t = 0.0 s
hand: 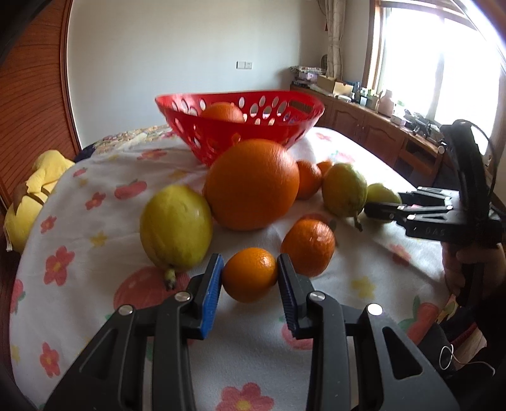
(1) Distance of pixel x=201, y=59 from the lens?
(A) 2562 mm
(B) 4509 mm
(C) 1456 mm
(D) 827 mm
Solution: C
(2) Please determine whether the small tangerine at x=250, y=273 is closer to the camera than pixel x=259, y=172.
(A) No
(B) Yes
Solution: B
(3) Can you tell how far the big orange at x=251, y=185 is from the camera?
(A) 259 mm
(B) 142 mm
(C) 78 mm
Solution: B
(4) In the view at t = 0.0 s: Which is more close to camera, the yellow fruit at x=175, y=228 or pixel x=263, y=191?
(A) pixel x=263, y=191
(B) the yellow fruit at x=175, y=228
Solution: B
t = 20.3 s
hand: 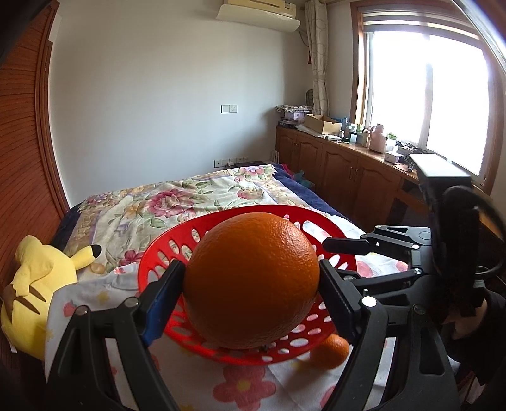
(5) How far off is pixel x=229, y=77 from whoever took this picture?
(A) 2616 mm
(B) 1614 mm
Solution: B
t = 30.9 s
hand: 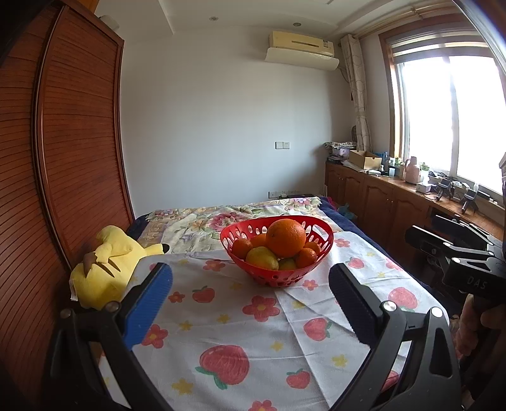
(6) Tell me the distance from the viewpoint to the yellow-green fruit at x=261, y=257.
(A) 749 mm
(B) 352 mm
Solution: B
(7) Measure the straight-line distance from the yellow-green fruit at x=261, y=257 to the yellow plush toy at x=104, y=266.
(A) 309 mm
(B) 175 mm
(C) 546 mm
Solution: C
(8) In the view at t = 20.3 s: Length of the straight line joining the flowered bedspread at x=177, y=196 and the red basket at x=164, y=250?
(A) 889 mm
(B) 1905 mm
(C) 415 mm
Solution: A
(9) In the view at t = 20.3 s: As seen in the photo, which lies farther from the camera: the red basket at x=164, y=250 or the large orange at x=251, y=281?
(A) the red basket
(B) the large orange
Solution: A
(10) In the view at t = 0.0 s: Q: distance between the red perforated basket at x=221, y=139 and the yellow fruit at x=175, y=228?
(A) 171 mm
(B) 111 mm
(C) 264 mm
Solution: B
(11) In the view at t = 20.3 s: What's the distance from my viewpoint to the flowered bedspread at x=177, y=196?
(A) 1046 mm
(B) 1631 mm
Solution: A
